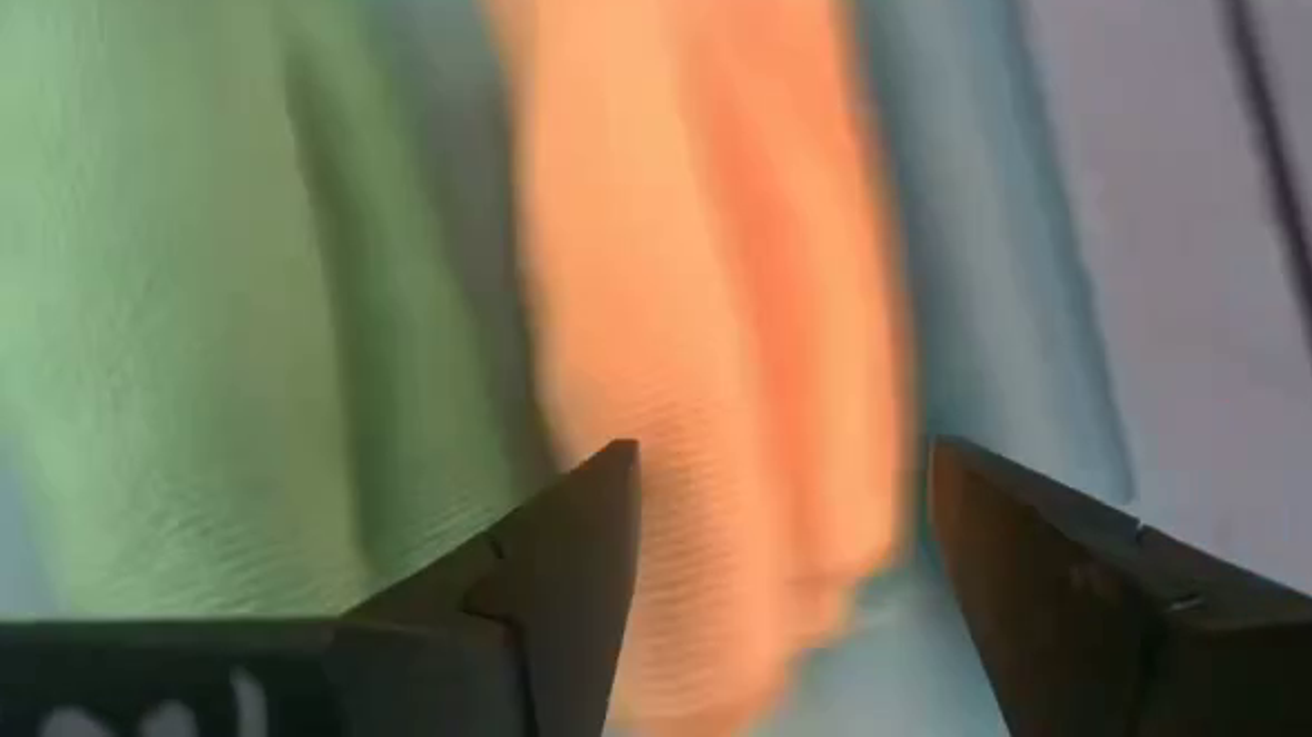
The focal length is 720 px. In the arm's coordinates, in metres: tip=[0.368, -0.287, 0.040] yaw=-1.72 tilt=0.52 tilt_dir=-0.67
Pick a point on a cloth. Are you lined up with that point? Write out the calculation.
Cloth: pixel (656, 277)
Where the gripper would land: (747, 454)
Error right in the image: about -0.016 m
Error up in the image: about 0.030 m
Image right, in the arm's axes = (cos(yaw), sin(yaw)) = (cos(-1.72), sin(-1.72)) = (-0.149, -0.989)
Image up, in the arm's axes = (-sin(yaw), cos(yaw)) = (0.989, -0.149)
Move = error right * image right + error up * image up = -0.016 * (-0.149, -0.989) + 0.030 * (0.989, -0.149) = (0.032, 0.011) m
Goal = tip + move = (0.368, -0.287) + (0.032, 0.011) = (0.400, -0.276) m
Length of the move = sqrt(0.032^2 + 0.011^2) = 0.034 m
Lined up (within 0.02 m)? 0.034 >= 0.02, so no
